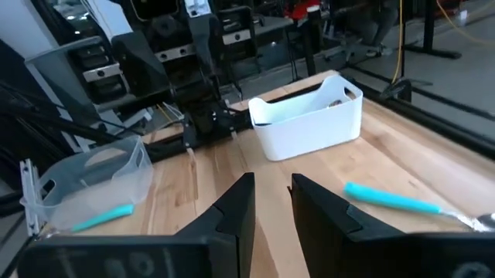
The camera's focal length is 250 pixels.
<question>Seen from the camera, to align the gripper with the teal handle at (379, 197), should I move the gripper right or left?</question>
<answer>Right</answer>
<question>From the camera's view, which way should the gripper move to get away from the teal handle: right or left?</question>
<answer>Left</answer>
